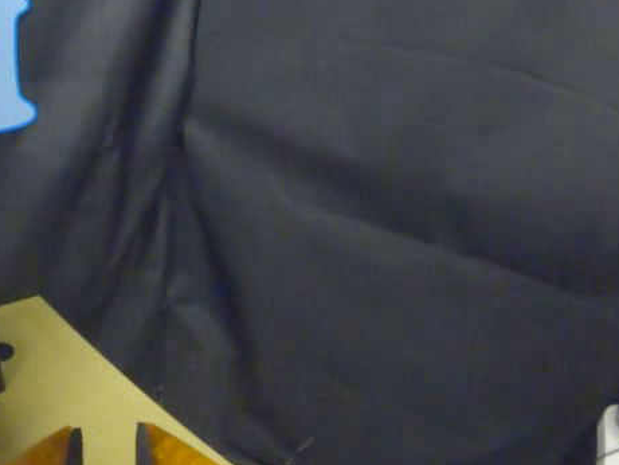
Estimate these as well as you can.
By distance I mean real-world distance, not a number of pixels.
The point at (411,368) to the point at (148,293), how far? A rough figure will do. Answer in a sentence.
The point at (411,368) and the point at (148,293) are 69 cm apart.

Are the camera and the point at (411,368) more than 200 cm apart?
no

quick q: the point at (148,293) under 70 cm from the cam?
no

